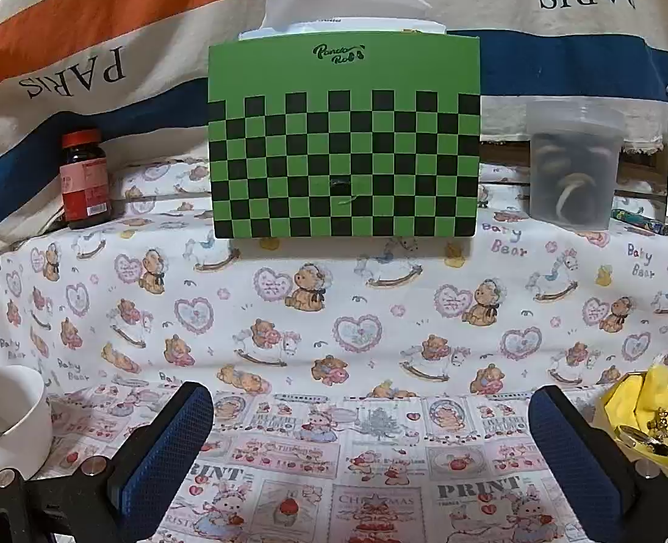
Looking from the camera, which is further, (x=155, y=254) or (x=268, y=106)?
(x=155, y=254)

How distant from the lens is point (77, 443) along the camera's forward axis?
0.730 feet

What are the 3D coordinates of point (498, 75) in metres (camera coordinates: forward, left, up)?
(0.289, -0.149, 0.184)

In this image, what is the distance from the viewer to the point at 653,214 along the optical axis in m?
0.312

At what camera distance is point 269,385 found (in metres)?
0.303

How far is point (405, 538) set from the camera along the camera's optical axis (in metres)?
0.162

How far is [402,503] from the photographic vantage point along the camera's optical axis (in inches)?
7.36

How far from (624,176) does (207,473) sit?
1.635ft

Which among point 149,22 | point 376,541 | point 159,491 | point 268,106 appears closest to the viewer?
point 159,491

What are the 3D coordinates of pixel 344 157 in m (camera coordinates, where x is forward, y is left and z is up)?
(0.221, -0.006, 0.070)

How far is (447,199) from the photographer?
8.83 inches

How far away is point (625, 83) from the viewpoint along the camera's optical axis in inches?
9.46

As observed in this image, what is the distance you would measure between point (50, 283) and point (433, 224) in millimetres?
359

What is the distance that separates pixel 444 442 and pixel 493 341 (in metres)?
0.089

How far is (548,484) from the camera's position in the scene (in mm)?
181

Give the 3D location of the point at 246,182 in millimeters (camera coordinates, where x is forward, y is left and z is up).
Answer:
(231, 56, 57)

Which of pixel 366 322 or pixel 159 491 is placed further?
pixel 366 322

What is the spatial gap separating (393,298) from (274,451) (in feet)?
0.455

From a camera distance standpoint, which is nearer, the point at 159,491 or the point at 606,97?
the point at 159,491

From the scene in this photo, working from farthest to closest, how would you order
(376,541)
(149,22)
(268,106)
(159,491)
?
(149,22) → (268,106) → (376,541) → (159,491)

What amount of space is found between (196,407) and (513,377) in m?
0.271

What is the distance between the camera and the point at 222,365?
0.299 m

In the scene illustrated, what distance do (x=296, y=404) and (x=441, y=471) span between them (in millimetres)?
129
